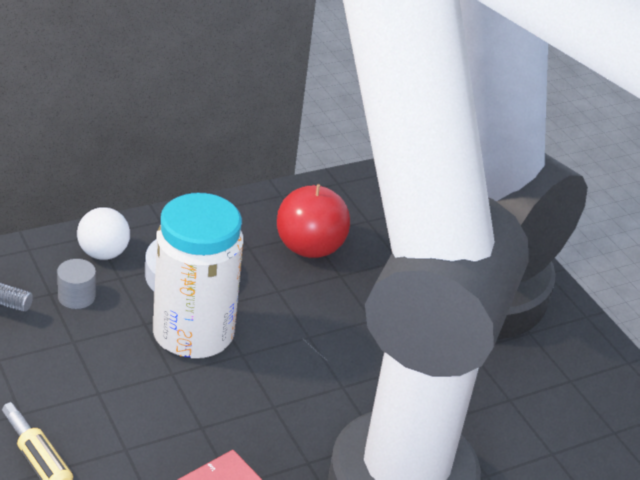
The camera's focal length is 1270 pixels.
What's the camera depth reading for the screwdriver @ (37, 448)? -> approx. 87 cm
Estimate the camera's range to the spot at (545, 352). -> approx. 103 cm
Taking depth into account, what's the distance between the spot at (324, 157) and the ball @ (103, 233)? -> approx. 145 cm
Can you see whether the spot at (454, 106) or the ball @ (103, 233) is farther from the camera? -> the ball @ (103, 233)
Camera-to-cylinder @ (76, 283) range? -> approx. 100 cm
